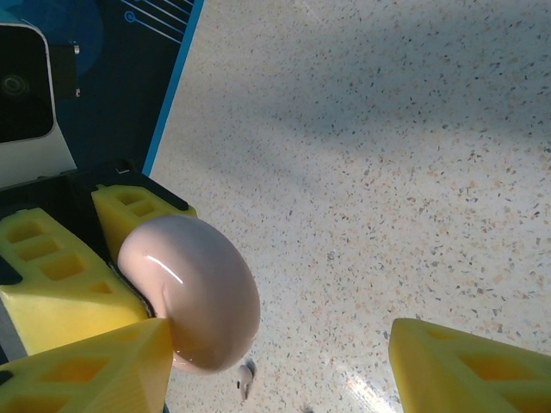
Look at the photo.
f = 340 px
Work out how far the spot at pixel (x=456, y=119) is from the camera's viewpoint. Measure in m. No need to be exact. 0.22 m
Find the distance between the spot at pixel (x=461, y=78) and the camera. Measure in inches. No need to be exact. 9 in
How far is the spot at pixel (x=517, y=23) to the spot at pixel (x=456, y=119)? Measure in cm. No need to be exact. 6 cm
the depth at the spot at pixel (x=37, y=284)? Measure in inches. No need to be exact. 4 in
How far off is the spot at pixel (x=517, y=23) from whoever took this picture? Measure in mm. 198 mm
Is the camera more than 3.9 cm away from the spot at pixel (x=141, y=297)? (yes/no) Yes
